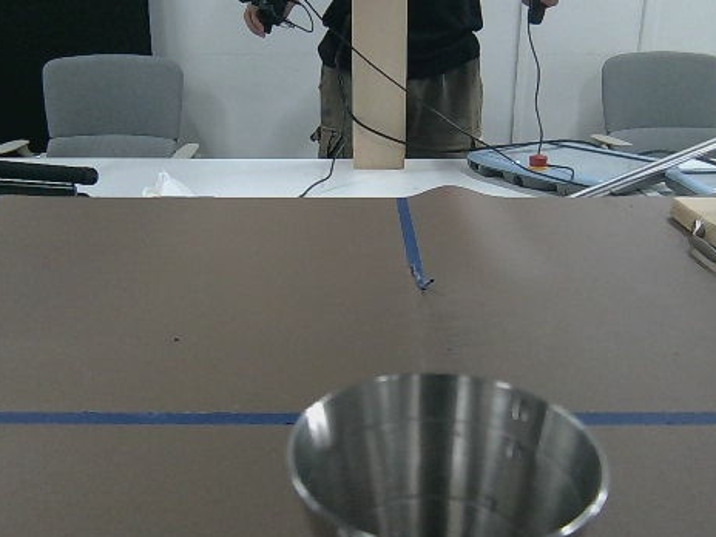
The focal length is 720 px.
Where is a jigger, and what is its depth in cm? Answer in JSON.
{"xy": [451, 488], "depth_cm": 15.1}
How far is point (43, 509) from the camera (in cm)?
27.5
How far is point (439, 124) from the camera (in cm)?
165.0
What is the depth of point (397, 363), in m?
0.39
